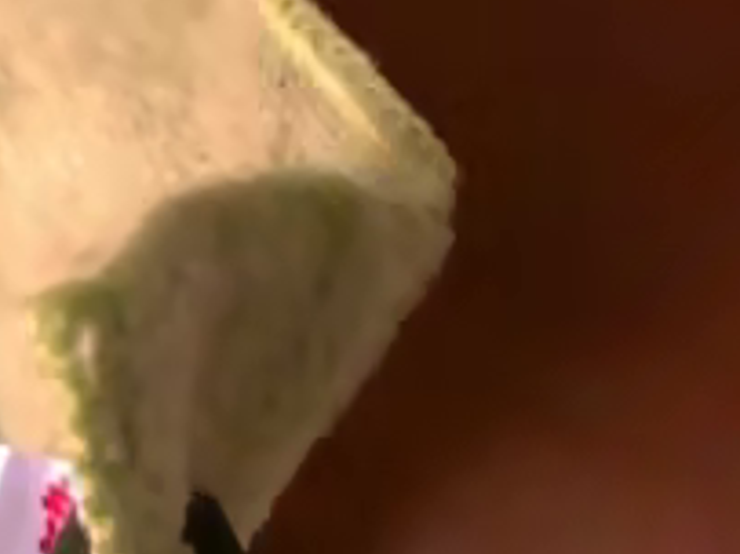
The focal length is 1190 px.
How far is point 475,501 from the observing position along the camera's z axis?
21.0cm

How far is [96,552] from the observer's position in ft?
0.26

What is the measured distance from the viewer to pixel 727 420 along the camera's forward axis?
201 millimetres

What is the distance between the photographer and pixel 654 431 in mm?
204

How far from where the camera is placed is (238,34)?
8.37 inches

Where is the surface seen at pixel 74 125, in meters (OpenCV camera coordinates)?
(-0.056, -0.028, 0.217)

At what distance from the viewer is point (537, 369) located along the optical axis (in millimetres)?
208

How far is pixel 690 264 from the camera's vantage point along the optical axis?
202mm

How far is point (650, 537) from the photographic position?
204 millimetres

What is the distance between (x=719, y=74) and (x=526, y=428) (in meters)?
0.07

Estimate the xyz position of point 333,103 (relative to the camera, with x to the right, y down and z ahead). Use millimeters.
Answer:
(-7, -31, 210)

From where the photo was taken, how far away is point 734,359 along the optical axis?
0.659 feet

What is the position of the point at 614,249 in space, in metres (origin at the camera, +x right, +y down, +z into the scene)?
(0.038, -0.005, 0.205)

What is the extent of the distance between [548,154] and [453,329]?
0.03 metres
